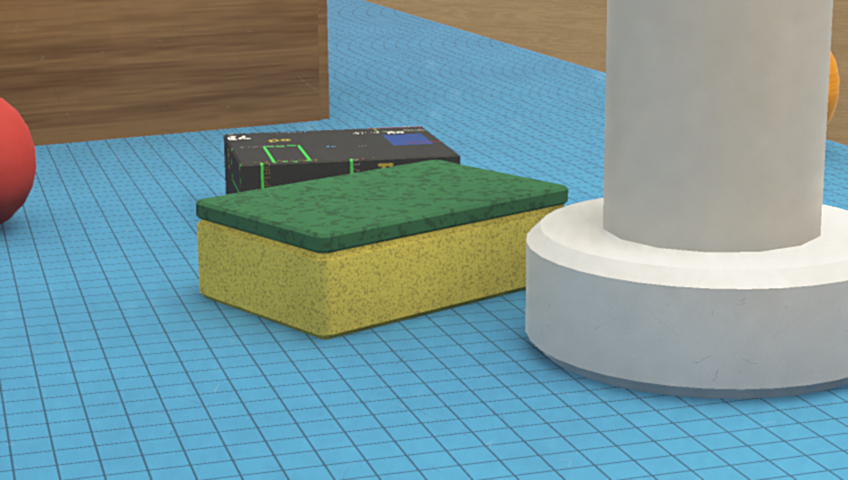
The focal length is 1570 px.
Find the distance between the sponge @ (370, 245) and the camera. [centimetres]
Answer: Measured from the camera, the sponge @ (370, 245) is 47.0 centimeters away.
Please determine how far apart the sponge @ (370, 245) and the surface at (422, 182) are. [centimetres]
Answer: Taking depth into account, the sponge @ (370, 245) and the surface at (422, 182) are 6.5 centimeters apart.
How far does the surface at (422, 182) lie from the point of view of this shot? [centimetres]
Answer: The depth at the surface at (422, 182) is 53.0 centimeters.
The surface at (694, 36) and the surface at (281, 108): which one is nearer to the camera?
Answer: Between the surface at (281, 108) and the surface at (694, 36), the nearer to the camera turns out to be the surface at (694, 36).
Please compute the straight-line distance between the surface at (698, 94) and the surface at (281, 108). [centimetres]
Answer: The actual distance between the surface at (698, 94) and the surface at (281, 108) is close to 46.5 centimeters.
The surface at (698, 94) and the surface at (195, 124): which one is nearer to the camera?
Answer: Depth-wise, of the surface at (698, 94) and the surface at (195, 124), the nearer is the surface at (698, 94).
What distance is the surface at (735, 221) from the camera at? [centimetres]
Answer: Measured from the camera, the surface at (735, 221) is 42.0 centimeters away.
